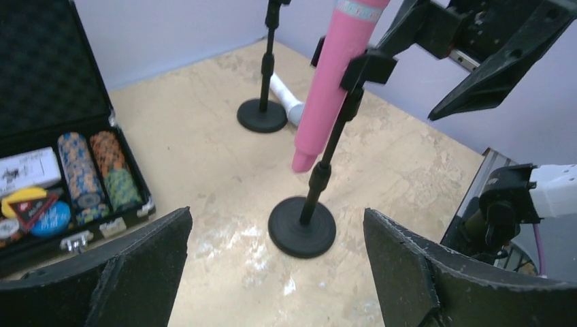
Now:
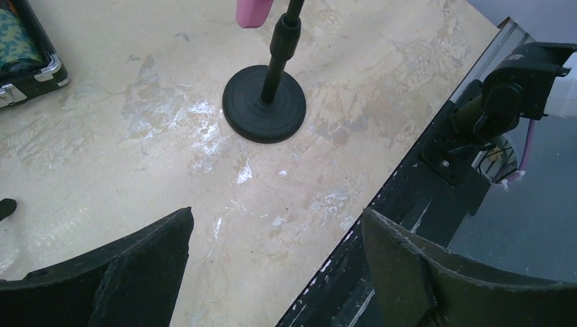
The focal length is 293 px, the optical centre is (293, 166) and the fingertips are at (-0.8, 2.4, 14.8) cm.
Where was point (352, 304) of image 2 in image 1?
out of view
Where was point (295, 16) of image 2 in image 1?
[327, 162]
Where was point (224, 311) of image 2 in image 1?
out of view
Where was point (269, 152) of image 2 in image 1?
[309, 267]
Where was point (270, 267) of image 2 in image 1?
out of view
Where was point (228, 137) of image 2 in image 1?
[274, 255]
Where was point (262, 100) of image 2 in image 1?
[301, 223]
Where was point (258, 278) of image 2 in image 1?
out of view
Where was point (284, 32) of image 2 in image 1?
[319, 173]
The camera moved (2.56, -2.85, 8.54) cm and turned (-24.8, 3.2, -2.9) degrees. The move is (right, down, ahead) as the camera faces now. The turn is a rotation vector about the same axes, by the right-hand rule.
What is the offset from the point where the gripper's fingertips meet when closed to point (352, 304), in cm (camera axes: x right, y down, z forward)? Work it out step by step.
In image 1: out of view, so can't triangulate
Estimated depth ≈ 33.2 cm
Right of the camera ≈ 6.8 cm
Down from the camera ≈ 15.8 cm
From the fingertips = (right, down, depth) - fingertips = (6.8, 15.8, 33.2) - (-0.8, 2.4, 14.8) = (7.6, 13.4, 18.4) cm
Is that point where the fingertips would close? no
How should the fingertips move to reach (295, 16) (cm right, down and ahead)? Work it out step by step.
In image 1: (327, 162)
Lens distortion: small
Without the rotation = (327, 162) rotated by (24.8, -3.2, 2.9) degrees = (317, 28)
Disparity in x = 317 - 295 = 22 px
Pixels from centre = 317 - 293 = 24 px
Depth = (focal length * move right - pixels from centre * move ahead) / disparity = (293 * 2.56 - 24 * 8.54) / 22 = (750.08 - 204.96) / 22 = 545.12 / 22 = 24.8 cm
Right of the camera = (x - centre x) * depth / focal length = (295 - 293) * 24.8 / 293 = 0.2 cm
Down from the camera = (y - centre y) * depth / focal length = (16 - 166) * 24.8 / 293 = -12.7 cm
From the fingertips = (right, down, depth) - fingertips = (0.2, -12.7, 24.8) - (-0.8, 2.4, 14.8) = (1.0, -15.1, 10.0) cm
Is that point where the fingertips would close? no
